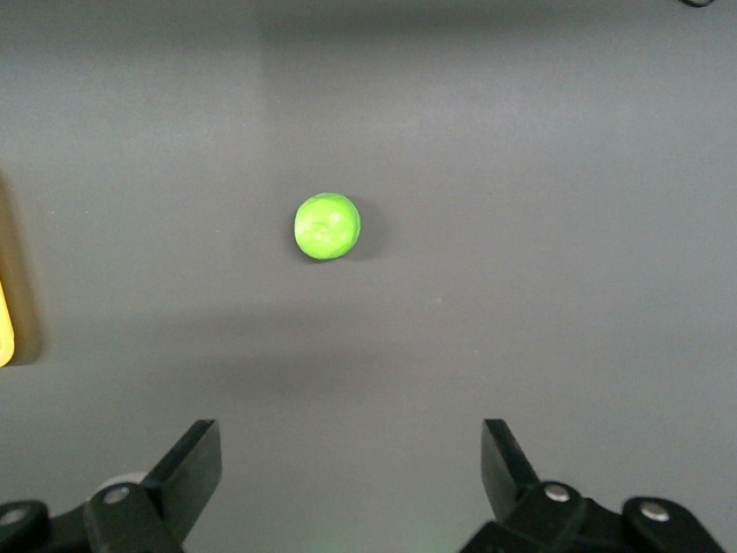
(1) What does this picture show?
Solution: A small, round, bright green object sits on a plain grey surface in front of two black gripper fingers, with part of a yellow object at the left edge.
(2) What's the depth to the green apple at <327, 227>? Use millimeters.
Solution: 484 mm.
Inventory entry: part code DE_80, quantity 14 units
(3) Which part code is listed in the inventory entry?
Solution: DE_80
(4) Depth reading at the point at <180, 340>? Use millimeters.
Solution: 587 mm.
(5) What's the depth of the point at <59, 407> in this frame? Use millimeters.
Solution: 609 mm.
